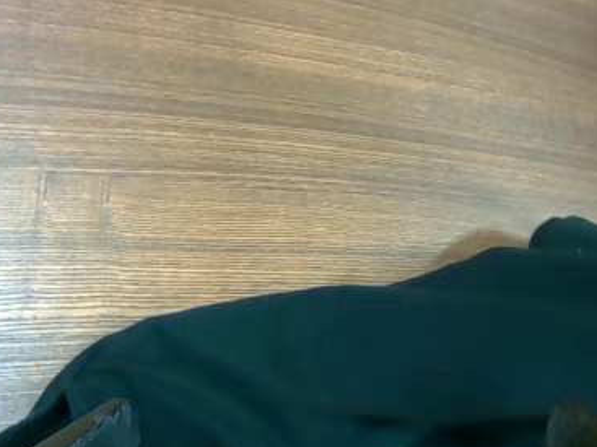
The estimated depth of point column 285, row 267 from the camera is 0.366 metres.
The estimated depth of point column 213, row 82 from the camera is 0.403 metres.
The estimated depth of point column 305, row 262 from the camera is 0.371 metres.
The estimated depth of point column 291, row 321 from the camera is 0.326 metres.
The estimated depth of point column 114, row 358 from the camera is 0.305 metres.
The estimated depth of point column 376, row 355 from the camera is 0.310 metres.
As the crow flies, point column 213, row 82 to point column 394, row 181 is 0.157 metres.
